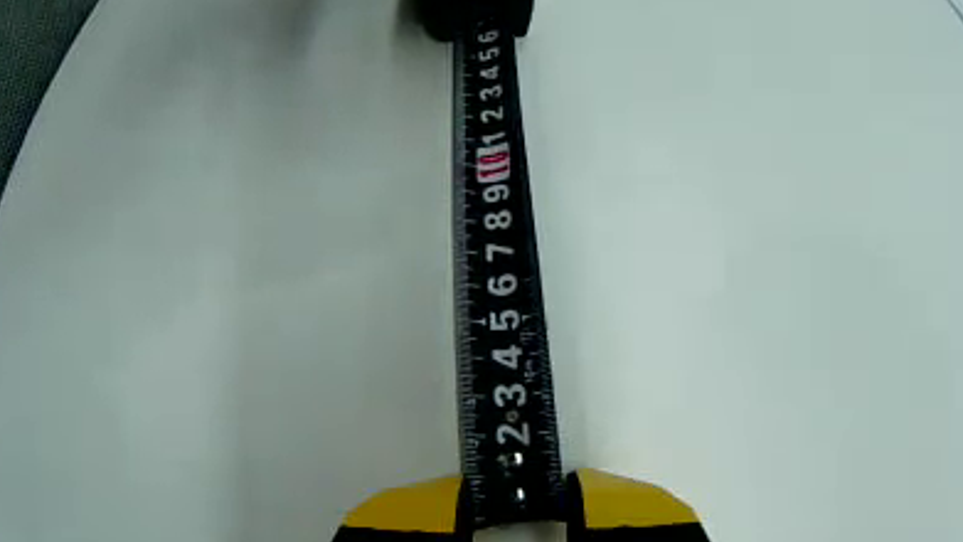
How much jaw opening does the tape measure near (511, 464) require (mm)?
About 21 millimeters.
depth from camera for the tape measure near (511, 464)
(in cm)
About 11.1 centimeters.
